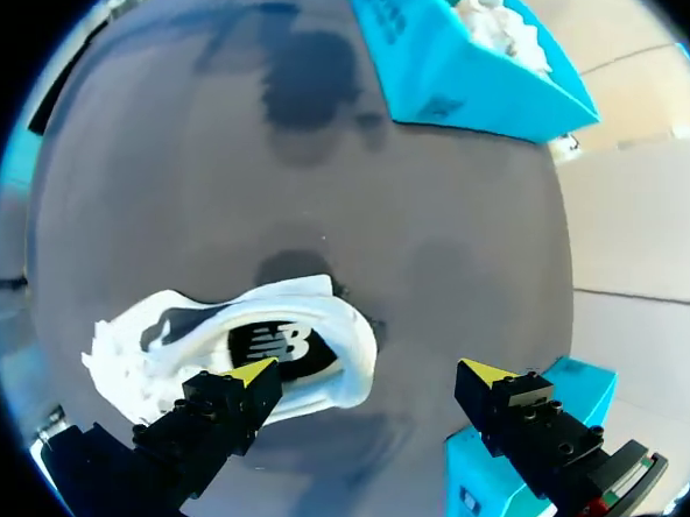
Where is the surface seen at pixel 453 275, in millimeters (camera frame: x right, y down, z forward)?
(119, 18, 251)

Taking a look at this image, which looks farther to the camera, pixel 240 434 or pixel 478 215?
pixel 478 215

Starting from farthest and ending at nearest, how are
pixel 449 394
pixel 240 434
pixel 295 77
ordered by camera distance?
1. pixel 449 394
2. pixel 295 77
3. pixel 240 434

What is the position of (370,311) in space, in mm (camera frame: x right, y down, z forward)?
(24, 51, 231)

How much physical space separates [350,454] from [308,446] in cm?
5.3

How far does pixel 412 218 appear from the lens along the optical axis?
0.24m

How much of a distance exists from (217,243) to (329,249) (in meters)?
0.10

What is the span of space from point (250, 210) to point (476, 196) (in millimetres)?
251

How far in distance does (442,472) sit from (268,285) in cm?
37.5

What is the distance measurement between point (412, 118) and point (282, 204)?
16.4 cm

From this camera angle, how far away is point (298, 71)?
0.22 meters

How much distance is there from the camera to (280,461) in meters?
0.21

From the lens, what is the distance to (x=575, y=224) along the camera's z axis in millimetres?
296

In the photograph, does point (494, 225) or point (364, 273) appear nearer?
point (364, 273)

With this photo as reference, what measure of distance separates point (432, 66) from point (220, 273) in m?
0.26

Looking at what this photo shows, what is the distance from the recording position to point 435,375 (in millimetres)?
245

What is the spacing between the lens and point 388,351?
0.23m

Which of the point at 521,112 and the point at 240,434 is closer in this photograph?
the point at 240,434

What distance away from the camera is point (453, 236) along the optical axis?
0.826 ft

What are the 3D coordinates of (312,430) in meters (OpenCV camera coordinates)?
(-0.039, 0.183, 0.216)

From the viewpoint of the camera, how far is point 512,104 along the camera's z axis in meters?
0.18

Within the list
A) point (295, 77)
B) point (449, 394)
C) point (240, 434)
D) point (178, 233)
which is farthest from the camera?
point (449, 394)

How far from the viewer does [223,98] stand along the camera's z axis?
204 millimetres
